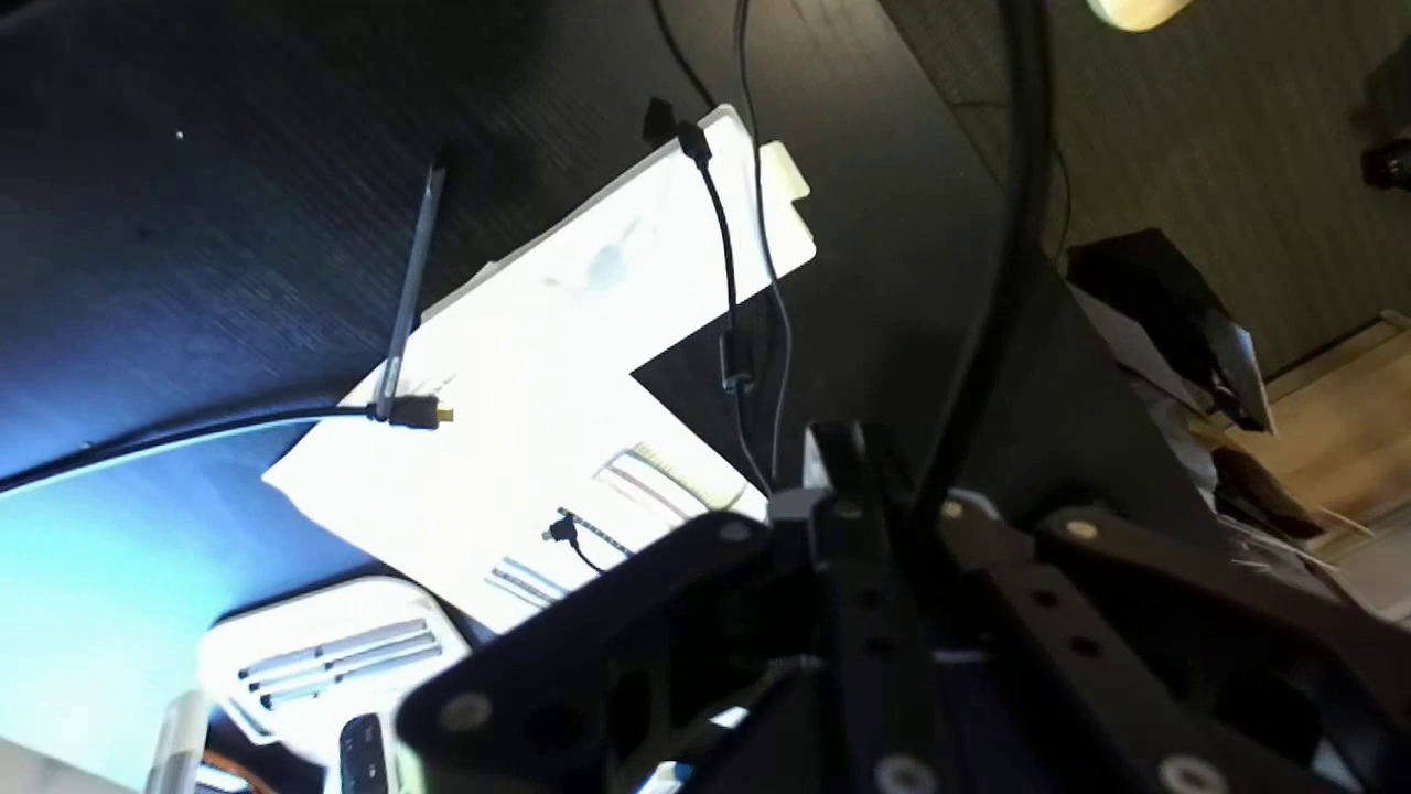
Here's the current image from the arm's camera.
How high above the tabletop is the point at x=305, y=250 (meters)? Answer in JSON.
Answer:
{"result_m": 0.000}
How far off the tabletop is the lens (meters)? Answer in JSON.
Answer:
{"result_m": 0.430}
